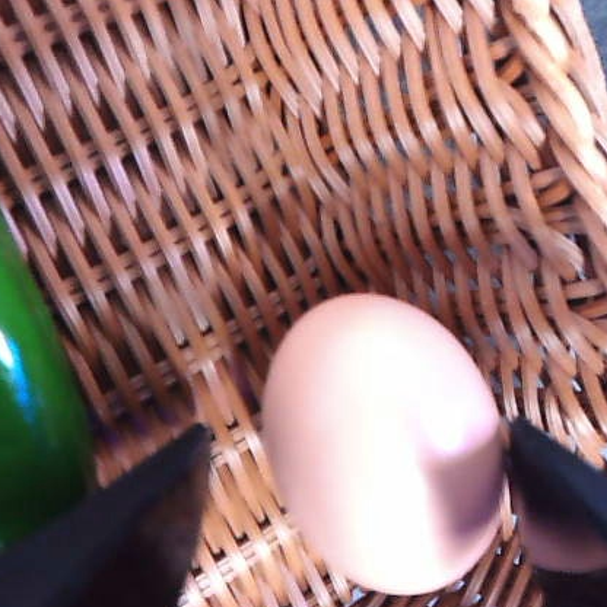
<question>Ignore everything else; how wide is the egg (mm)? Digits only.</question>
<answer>43</answer>
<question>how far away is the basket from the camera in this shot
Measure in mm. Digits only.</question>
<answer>117</answer>
